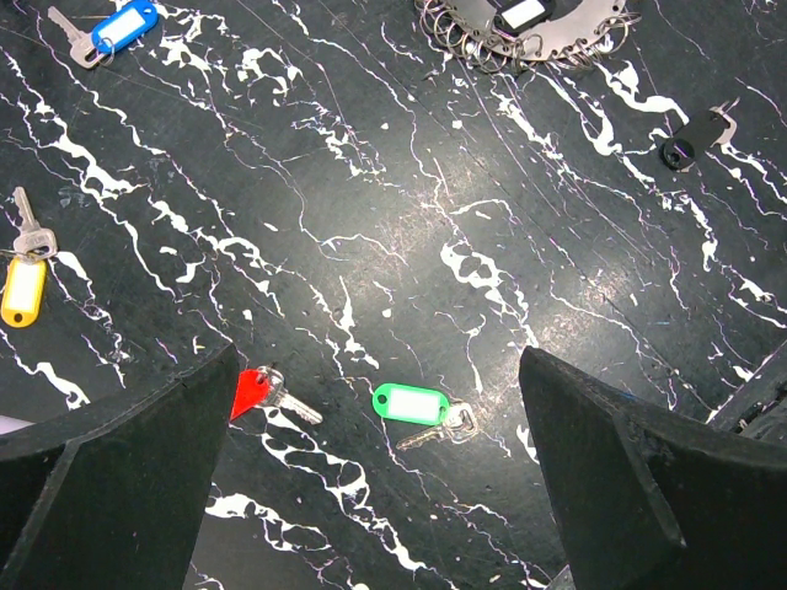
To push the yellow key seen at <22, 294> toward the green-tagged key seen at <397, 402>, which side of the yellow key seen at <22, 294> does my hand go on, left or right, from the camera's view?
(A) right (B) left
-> (B) left
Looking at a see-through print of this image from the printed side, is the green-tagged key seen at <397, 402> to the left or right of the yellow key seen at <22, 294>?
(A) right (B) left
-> (A) right
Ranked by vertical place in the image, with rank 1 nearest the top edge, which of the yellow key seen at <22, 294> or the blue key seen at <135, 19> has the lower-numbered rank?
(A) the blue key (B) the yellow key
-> (A) the blue key
